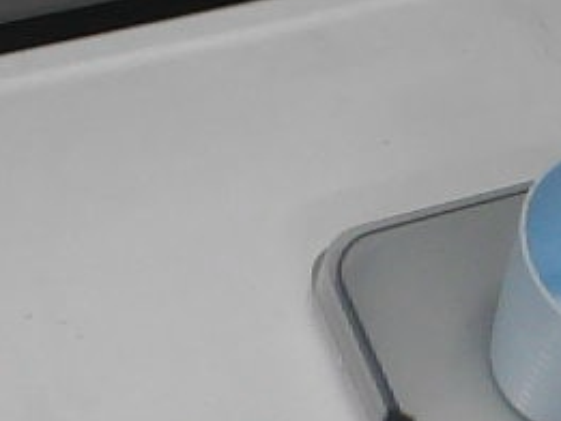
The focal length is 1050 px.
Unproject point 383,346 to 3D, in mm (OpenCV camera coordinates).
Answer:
(37, 49, 374)

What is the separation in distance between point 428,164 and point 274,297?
9.8 cm

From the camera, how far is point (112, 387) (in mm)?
396

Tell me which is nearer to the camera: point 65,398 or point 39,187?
point 65,398

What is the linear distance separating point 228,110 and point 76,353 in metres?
0.135

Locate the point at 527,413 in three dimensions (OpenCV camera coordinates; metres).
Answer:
(0.085, 0.069, 0.356)

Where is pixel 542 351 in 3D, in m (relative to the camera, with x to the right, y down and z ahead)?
(0.078, 0.042, 0.311)

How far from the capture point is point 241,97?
480 mm

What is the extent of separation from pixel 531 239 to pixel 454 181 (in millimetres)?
126

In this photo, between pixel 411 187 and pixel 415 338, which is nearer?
pixel 415 338

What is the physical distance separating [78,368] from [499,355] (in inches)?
6.25

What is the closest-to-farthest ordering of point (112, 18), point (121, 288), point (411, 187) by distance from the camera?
point (121, 288)
point (411, 187)
point (112, 18)

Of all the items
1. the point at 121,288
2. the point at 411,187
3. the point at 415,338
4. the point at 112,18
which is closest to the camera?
the point at 415,338

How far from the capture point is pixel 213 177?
454 mm

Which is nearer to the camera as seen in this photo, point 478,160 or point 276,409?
point 276,409

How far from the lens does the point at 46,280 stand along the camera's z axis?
420 millimetres

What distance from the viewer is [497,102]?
48.8 cm

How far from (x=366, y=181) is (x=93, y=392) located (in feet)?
0.488

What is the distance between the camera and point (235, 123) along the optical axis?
1.545ft

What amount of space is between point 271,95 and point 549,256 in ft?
0.584

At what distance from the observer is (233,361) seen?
406 mm

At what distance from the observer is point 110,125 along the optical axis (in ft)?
1.526

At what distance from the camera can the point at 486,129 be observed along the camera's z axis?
1.571 ft
